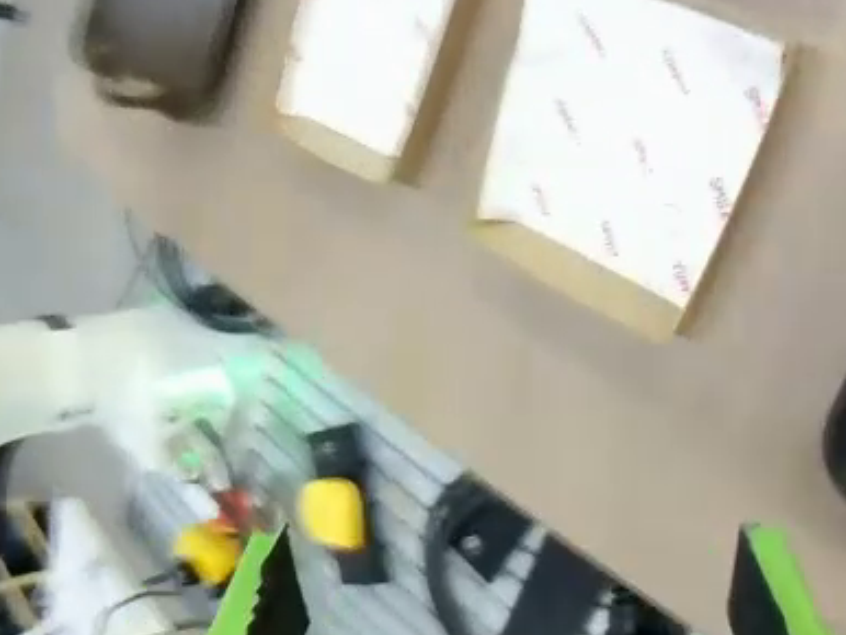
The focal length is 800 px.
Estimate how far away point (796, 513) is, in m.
0.338
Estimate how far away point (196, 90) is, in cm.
57.6
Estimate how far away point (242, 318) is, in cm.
77.6
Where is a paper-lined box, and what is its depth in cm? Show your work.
Location: (636, 110)
Endpoints: (562, 290), (667, 2)
Size in the image = sqrt((667 - 562)^2 + (290 - 2)^2) = 307 px
Physical size: about 15.1 cm
Distance from the camera = focal length * physical size / size in the image = 800 * 15.1 / 307 = 39.3 cm
